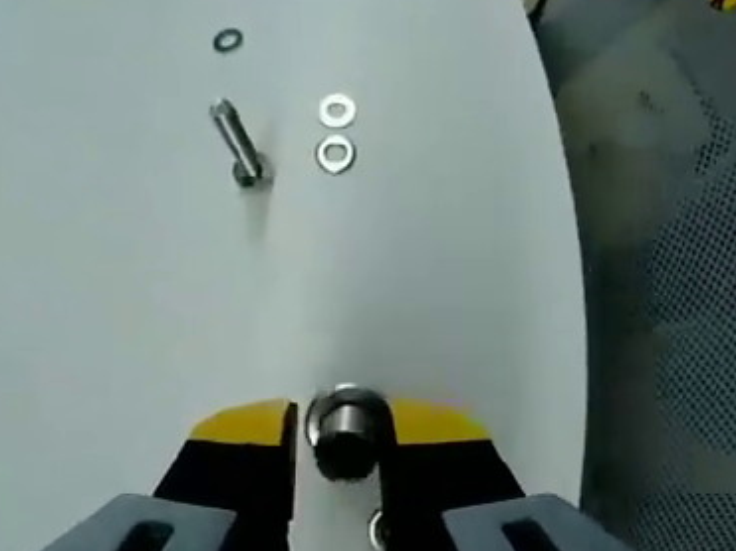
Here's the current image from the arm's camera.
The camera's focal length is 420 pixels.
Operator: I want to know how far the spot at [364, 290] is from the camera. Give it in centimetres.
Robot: About 19.2 centimetres from the camera.
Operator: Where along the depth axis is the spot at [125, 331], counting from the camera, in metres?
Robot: 0.184 metres.
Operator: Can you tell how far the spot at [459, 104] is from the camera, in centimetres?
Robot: I'd estimate 20.9 centimetres.
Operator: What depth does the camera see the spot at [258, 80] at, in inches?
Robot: Roughly 8.2 inches from the viewpoint.
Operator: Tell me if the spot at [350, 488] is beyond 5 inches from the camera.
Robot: Yes.
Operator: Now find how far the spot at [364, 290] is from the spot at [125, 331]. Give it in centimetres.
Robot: approx 12.1 centimetres
